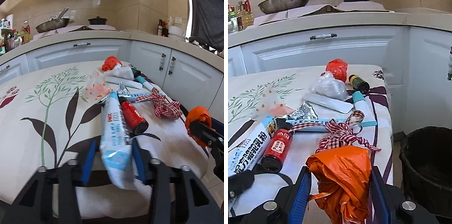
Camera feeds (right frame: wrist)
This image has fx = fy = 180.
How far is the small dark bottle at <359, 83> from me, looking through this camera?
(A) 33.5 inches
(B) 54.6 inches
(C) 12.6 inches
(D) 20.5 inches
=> (C)
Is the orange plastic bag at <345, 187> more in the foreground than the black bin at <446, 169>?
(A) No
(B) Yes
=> (B)
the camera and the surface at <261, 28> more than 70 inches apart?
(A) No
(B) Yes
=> (A)
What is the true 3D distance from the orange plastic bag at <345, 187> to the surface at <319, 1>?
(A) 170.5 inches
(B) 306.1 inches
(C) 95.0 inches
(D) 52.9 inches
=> (D)
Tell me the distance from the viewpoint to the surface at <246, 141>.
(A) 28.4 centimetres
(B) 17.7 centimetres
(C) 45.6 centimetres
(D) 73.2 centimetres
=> (B)
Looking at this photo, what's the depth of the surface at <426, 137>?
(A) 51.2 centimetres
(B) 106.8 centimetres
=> (A)
